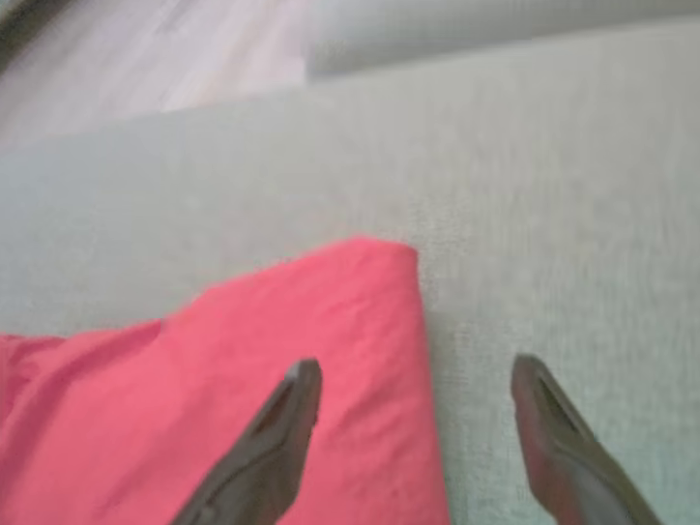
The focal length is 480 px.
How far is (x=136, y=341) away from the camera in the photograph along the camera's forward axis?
0.700 ft

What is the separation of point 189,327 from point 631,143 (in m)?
0.21

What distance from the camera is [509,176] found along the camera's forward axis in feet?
0.75

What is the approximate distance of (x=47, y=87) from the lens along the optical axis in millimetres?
1918

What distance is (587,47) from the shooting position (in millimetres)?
285

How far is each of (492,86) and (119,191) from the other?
0.27 meters

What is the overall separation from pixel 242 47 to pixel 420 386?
1.51 metres

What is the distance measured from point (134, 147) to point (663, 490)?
423mm

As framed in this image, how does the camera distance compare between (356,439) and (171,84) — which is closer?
(356,439)

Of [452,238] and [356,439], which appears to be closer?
[356,439]

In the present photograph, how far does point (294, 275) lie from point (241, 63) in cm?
137.7

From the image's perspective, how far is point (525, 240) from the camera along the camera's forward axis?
0.656 ft

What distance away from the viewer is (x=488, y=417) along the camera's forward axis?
0.519 ft

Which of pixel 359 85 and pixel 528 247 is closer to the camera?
pixel 528 247

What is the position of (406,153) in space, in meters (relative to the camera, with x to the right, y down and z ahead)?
(0.032, -0.059, 0.271)

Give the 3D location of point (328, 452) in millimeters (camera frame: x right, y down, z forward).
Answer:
(-7, 56, 135)

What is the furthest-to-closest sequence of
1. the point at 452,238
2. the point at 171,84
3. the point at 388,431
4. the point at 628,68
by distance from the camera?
1. the point at 171,84
2. the point at 628,68
3. the point at 452,238
4. the point at 388,431

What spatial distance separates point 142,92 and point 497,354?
1619mm

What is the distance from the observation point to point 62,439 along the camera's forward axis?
7.59 inches

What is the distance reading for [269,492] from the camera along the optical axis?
74mm

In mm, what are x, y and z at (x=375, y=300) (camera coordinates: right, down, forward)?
(9, 13, 163)

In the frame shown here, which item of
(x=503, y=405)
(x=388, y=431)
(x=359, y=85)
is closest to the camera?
(x=388, y=431)

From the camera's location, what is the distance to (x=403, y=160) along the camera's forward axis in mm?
267
